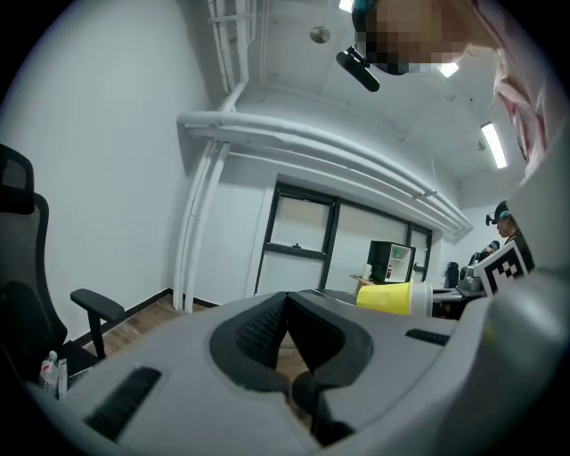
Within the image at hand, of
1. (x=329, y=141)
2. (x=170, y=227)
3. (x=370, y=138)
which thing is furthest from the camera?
(x=370, y=138)

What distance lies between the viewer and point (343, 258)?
6.231 feet

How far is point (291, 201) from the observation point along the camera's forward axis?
74.29 inches

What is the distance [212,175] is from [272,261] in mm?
1301

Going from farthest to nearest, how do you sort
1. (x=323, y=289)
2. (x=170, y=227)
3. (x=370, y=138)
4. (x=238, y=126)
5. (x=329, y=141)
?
(x=370, y=138) > (x=170, y=227) > (x=238, y=126) > (x=329, y=141) > (x=323, y=289)

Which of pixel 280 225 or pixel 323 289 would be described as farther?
pixel 280 225

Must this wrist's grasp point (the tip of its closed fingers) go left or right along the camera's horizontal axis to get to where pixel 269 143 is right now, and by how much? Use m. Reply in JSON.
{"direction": "left", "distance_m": 0.166}

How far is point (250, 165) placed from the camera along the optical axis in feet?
5.022

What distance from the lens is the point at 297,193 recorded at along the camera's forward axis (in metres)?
1.847

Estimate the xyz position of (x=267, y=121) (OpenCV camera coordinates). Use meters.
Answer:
(-0.151, -0.933, 1.013)

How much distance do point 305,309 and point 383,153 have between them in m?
2.514

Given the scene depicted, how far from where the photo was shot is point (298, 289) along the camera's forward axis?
1821 millimetres

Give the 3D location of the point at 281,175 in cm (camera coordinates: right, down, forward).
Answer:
(-3.4, -63.2, 161.7)

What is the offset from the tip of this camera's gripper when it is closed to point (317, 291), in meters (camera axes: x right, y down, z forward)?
(0.239, 0.438, 0.827)

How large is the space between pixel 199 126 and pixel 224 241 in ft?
4.384

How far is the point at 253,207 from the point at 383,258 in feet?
5.266

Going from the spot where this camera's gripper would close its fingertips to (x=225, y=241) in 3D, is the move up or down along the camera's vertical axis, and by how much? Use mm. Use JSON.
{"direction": "down", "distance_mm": 123}

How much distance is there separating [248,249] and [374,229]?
1985 mm

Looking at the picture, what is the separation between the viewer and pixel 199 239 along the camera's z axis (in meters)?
1.227

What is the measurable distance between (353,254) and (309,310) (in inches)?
84.64

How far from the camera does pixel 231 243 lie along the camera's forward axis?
4.794ft

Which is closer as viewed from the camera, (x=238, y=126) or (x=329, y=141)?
(x=329, y=141)

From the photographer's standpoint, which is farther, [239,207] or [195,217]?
[239,207]

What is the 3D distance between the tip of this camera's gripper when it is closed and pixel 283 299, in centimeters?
1.6

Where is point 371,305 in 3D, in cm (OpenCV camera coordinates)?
(12.9, 11.7, 16.2)

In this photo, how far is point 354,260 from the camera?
191.8cm

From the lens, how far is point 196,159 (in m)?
1.501
